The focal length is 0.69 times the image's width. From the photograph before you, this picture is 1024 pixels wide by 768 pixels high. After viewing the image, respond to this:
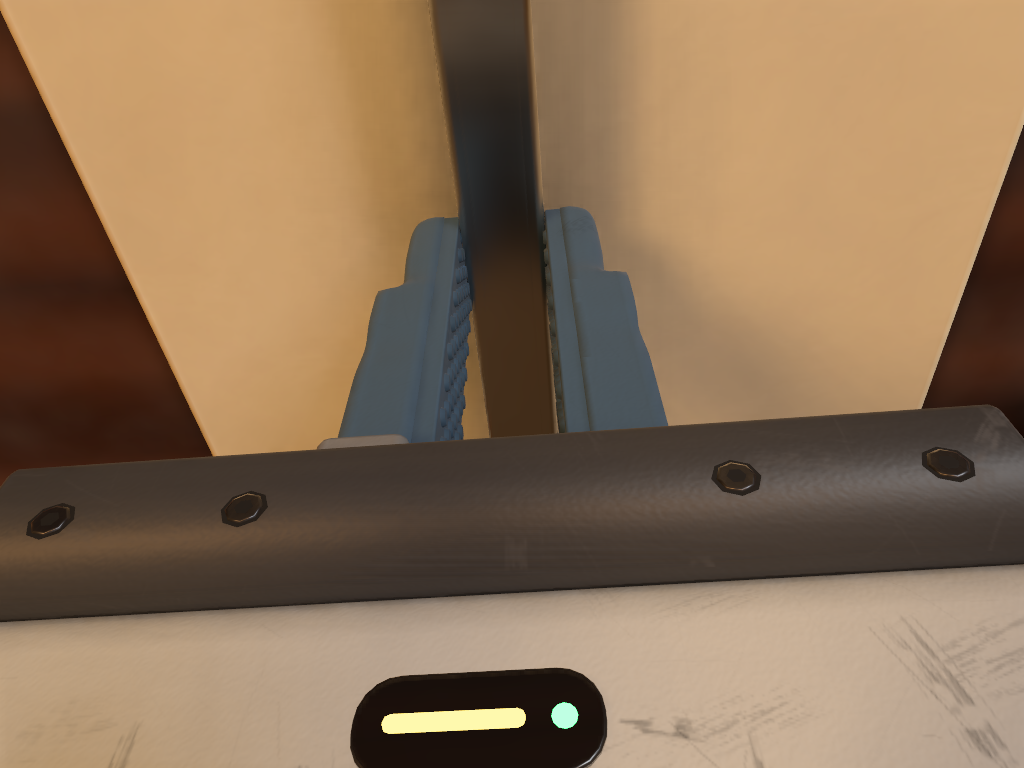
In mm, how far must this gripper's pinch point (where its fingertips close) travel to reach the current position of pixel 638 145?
39

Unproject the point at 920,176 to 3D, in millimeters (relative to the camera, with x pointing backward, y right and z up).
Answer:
(-169, 97, 49)

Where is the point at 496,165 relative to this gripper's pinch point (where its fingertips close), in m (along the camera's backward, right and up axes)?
(0.020, -0.002, 0.014)

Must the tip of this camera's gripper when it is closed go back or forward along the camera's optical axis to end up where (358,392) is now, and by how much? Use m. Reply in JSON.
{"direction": "back", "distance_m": 0.053}

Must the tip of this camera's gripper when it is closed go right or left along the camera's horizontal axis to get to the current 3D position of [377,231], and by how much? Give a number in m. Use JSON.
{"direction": "left", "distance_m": 0.032}

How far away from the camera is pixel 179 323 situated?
19.3 cm

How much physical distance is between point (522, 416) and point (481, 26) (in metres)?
0.091

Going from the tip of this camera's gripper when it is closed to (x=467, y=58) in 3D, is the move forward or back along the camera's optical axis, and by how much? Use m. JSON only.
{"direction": "back", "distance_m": 0.032}

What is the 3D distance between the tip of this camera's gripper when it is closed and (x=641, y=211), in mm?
37

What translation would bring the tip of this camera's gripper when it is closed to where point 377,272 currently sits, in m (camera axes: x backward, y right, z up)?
(-0.023, -0.033, -0.001)

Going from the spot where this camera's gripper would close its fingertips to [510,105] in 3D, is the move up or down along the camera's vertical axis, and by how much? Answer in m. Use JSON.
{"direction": "up", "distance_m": 0.023}

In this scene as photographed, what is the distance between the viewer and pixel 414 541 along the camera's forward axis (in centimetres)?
6.9

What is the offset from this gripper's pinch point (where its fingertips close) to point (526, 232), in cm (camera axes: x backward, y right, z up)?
(1.1, 0.4, 0.2)

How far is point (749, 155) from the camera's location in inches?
6.51

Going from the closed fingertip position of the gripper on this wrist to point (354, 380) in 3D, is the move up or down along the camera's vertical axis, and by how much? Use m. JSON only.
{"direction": "down", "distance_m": 0.029}

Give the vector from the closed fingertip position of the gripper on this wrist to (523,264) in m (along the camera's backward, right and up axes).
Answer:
(0.006, 0.004, -0.004)

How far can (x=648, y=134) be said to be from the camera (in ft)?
0.532

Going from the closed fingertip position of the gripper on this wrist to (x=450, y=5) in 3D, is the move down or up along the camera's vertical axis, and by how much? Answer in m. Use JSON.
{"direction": "up", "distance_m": 0.036}
